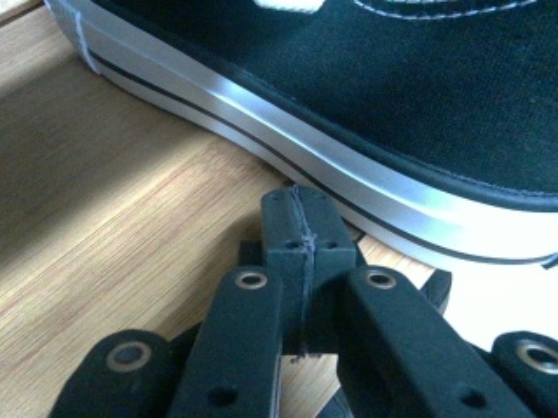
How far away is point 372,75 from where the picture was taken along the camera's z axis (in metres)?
0.094

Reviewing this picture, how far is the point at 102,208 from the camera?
0.124 m

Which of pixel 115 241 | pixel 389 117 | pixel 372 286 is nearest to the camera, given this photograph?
pixel 372 286

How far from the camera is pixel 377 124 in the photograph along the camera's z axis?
9.9 cm

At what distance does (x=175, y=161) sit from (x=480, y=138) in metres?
0.096

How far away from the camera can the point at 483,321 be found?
284mm

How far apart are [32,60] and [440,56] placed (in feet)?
0.571

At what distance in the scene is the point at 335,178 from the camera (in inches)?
3.97

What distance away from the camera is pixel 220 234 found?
11.9 centimetres

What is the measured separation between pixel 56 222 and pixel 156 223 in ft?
0.112

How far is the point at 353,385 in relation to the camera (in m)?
0.073

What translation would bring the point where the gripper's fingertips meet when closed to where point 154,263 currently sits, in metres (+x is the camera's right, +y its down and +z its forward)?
(-0.042, 0.010, 0.000)

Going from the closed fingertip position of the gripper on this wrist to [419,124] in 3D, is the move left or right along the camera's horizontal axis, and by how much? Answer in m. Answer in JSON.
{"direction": "right", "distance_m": 0.030}

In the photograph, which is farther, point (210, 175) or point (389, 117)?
point (210, 175)

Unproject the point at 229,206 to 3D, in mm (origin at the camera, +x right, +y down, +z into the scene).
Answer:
(-17, -1, 125)

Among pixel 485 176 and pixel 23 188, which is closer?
pixel 485 176

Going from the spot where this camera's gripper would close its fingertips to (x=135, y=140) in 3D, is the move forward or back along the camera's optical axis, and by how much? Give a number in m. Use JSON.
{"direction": "forward", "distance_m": 0.028}

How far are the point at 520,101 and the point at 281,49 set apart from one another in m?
0.059

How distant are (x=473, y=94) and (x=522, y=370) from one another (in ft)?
0.186

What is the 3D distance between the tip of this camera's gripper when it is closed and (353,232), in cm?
1.9

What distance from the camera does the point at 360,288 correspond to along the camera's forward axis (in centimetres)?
7.1

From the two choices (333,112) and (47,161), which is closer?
(333,112)

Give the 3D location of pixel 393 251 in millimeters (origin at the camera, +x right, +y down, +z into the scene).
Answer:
(35, 13, 117)

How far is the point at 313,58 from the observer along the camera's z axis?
10.0 cm

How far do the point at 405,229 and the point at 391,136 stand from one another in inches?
1.04

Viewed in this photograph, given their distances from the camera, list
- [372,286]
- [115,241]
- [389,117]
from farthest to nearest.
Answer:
[115,241], [389,117], [372,286]

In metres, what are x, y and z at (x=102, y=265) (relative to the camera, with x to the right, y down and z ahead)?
(-0.055, 0.017, 0.113)
